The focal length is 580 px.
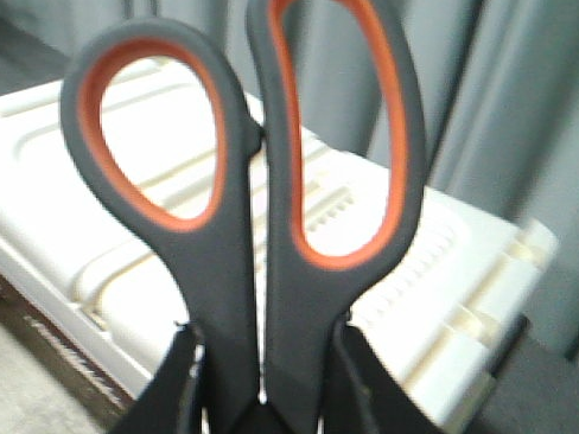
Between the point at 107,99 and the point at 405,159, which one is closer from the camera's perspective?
the point at 405,159

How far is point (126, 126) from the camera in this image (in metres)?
0.41

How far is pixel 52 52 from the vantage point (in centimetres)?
94.0

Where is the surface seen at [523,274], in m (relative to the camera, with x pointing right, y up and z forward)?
(0.146, -0.036, 0.380)

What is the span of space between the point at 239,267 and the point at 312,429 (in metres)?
0.03

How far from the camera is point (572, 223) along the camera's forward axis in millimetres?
541

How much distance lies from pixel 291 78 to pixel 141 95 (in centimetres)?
35.4

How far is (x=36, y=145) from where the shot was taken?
0.36 metres

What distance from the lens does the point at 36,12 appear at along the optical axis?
92.1 centimetres

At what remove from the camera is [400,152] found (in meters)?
0.11

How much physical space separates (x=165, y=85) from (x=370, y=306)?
0.809 feet

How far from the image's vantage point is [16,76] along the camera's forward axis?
0.86 m

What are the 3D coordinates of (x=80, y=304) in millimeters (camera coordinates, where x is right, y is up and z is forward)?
(-107, -45, 295)

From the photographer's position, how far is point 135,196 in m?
0.11

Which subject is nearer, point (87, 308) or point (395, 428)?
point (395, 428)

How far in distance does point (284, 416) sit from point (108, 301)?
20.0cm

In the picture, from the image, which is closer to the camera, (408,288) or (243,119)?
(243,119)
